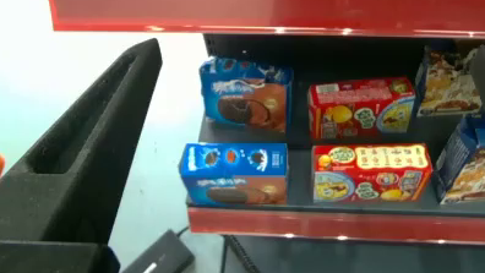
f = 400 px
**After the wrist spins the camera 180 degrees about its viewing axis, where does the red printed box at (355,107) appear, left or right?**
left

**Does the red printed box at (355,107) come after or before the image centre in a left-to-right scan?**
after

